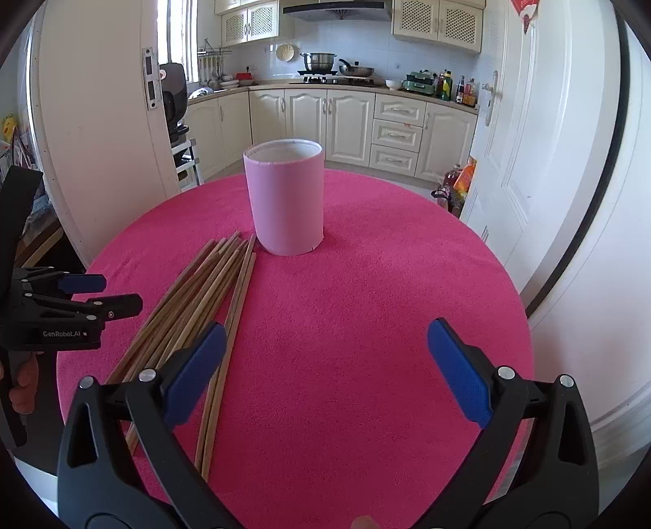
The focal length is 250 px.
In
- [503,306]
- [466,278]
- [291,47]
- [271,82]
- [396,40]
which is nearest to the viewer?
[503,306]

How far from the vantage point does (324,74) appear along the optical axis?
73.83 inches

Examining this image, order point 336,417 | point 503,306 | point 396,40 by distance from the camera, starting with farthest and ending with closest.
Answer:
point 396,40 > point 503,306 > point 336,417

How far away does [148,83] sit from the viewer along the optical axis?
1.042 ft

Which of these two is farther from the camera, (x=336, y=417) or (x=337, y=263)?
(x=337, y=263)

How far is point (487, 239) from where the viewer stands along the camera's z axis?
2.214 feet

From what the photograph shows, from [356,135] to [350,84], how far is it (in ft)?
1.594

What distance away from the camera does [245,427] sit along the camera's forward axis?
140 mm

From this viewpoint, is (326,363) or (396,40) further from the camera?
(396,40)

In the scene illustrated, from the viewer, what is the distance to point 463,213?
1107 mm

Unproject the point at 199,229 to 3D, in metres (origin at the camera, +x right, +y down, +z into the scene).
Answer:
(-0.180, -0.030, 0.320)

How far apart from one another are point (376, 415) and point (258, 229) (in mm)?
214

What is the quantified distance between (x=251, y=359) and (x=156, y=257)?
0.199 meters

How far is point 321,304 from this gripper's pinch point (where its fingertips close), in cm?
10.5

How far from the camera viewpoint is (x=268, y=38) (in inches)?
75.73

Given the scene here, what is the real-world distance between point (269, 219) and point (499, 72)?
102.6 centimetres

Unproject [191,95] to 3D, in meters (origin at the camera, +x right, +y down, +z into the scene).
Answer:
(-1.225, -1.388, 1.681)

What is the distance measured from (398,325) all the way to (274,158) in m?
0.213

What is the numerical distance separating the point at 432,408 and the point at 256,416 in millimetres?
133

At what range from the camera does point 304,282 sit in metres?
0.254

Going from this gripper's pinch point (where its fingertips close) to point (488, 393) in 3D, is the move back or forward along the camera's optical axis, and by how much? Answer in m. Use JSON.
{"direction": "back", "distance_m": 0.070}

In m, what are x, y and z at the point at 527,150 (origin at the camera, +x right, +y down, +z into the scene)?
(0.492, -0.246, 0.432)

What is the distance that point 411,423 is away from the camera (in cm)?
14.5

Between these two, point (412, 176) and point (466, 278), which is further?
point (412, 176)

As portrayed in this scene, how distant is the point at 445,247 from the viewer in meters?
0.301

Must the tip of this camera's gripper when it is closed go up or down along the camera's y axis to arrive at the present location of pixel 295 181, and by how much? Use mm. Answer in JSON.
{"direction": "up", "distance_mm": 97}

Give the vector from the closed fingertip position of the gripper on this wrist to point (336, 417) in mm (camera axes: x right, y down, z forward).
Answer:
(5, 84, 22)
